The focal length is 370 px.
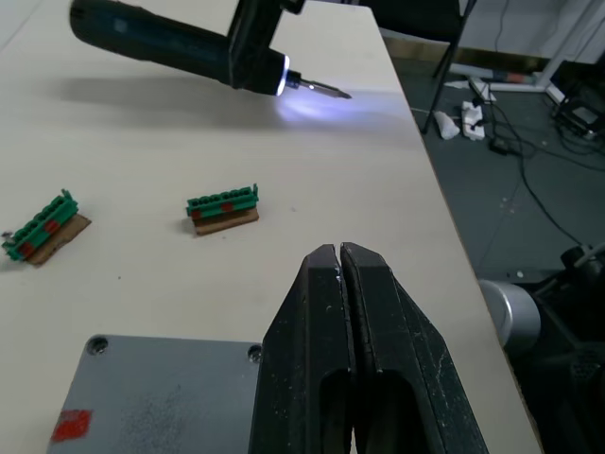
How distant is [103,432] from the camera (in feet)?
0.384

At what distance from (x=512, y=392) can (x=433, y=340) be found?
170 millimetres

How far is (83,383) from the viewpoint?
125 millimetres

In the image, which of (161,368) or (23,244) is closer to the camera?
(161,368)

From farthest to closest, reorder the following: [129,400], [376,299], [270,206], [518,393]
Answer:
[270,206] → [518,393] → [129,400] → [376,299]

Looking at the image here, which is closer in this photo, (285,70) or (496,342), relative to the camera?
(496,342)

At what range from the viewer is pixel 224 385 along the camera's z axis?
131 mm

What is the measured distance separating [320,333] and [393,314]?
14 mm

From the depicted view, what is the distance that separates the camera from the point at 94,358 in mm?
131

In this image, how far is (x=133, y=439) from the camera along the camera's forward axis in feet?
0.384

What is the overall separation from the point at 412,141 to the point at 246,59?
148 millimetres

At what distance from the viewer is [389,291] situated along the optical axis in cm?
7.1

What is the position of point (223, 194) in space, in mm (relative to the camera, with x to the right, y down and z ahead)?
(-50, -19, 230)

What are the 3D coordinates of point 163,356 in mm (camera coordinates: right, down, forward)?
(-52, 48, 135)

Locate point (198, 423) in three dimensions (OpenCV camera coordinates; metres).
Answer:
(-0.035, 0.066, 0.123)

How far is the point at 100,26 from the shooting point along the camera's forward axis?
260mm

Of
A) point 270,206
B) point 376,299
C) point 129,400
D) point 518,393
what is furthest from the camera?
point 270,206

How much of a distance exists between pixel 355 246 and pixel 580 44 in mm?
2105

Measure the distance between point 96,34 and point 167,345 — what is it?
0.243 m

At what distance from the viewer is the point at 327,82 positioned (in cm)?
33.5

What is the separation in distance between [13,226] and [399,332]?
24.6cm

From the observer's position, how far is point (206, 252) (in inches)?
8.82

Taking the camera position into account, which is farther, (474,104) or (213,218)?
(474,104)
